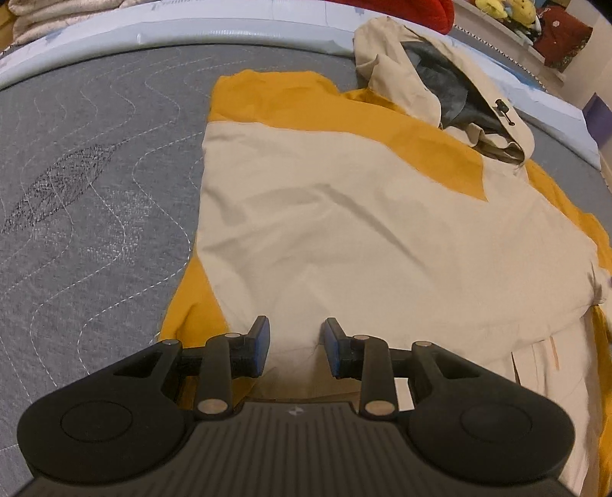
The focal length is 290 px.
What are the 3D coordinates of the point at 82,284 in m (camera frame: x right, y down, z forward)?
(-0.164, 0.022, 0.168)

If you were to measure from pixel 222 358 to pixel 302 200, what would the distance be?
131 millimetres

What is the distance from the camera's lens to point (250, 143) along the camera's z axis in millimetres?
203

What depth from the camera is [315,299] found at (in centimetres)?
17.7

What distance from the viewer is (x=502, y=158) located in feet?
0.951

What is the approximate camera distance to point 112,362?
0.152 metres

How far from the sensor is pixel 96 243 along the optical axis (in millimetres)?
182

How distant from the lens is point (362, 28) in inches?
13.88

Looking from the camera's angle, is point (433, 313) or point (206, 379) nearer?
point (206, 379)

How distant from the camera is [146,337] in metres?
0.165

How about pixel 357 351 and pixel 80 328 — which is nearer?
pixel 357 351

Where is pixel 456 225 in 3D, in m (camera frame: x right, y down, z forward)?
(0.139, -0.027, 0.223)

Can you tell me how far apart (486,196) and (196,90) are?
1.131ft

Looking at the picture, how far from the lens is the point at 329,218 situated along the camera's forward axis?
19.4 cm

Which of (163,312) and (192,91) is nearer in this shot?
(163,312)

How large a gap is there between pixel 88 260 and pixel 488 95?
517mm

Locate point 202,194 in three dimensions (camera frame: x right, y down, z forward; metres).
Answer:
(-0.071, -0.045, 0.195)

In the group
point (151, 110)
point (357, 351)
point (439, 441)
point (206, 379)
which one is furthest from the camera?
point (151, 110)

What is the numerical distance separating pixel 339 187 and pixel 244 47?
31.9 cm

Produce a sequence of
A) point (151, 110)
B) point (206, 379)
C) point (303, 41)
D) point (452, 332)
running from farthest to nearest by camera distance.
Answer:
point (303, 41) > point (151, 110) > point (452, 332) > point (206, 379)

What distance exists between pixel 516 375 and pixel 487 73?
2.069ft

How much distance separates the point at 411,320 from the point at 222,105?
23.0 cm

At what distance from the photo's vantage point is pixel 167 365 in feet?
0.253
